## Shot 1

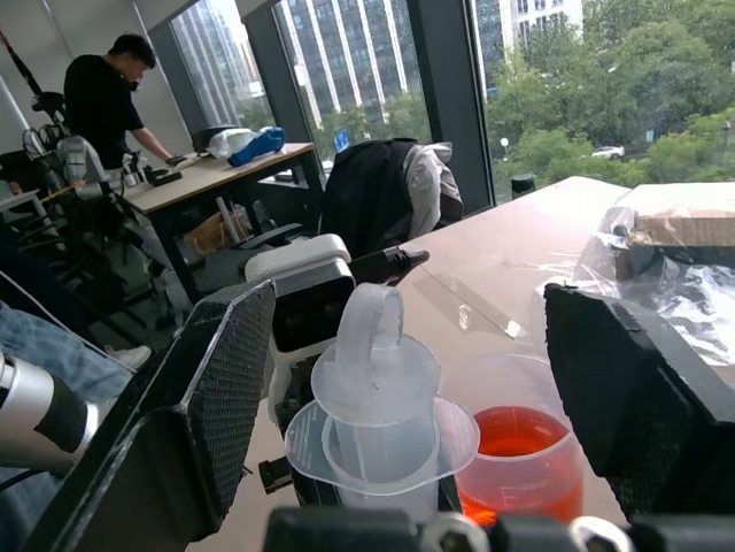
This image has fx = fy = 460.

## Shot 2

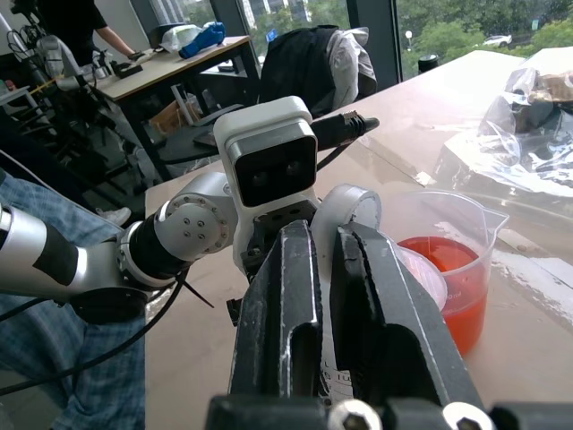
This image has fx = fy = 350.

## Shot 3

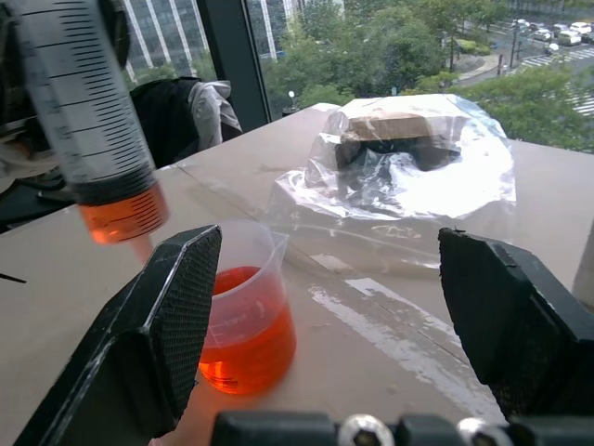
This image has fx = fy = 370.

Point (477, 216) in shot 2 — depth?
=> 0.265 m
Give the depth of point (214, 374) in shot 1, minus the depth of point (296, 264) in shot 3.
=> -0.312 m
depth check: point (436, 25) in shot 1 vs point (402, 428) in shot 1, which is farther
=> point (436, 25) in shot 1
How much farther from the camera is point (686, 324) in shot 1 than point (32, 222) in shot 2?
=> 0.096 m
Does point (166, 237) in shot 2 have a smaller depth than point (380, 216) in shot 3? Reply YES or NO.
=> YES
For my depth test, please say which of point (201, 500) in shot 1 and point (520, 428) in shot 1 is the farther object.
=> point (520, 428) in shot 1
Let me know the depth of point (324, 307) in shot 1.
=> 0.200 m
